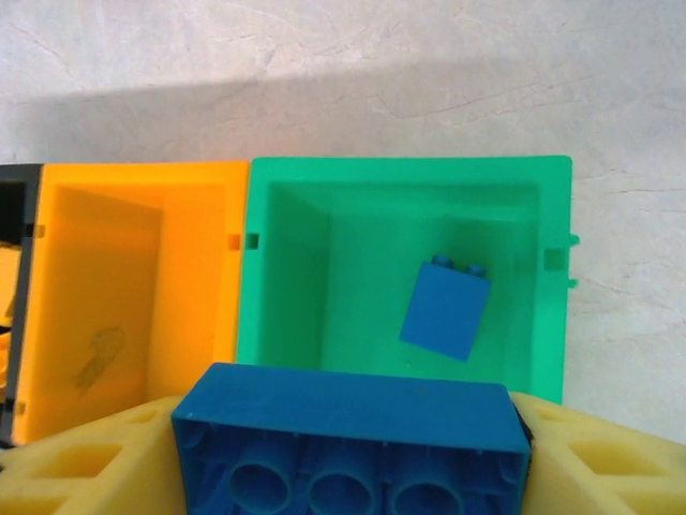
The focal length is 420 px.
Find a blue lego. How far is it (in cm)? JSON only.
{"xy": [351, 413], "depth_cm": 7.6}
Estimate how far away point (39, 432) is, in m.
0.211
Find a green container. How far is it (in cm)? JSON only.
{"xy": [284, 225], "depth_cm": 18.5}
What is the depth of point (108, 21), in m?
0.310
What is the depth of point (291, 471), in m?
0.074
